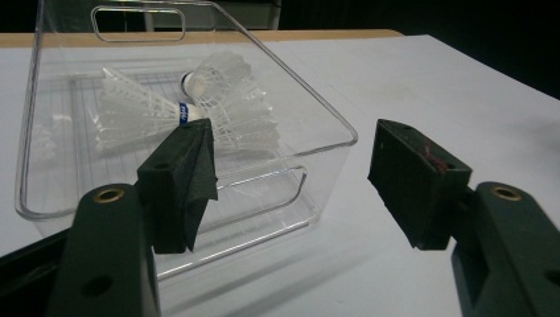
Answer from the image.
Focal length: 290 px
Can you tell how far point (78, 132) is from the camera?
23.8 cm
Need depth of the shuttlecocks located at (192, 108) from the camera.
24.2 cm
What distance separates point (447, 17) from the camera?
79.0 cm
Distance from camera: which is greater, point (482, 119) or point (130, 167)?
Point (482, 119)
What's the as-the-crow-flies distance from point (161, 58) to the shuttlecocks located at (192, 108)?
16.6 cm
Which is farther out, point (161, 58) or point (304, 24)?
Point (304, 24)
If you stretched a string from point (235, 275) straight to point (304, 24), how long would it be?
190.4 cm
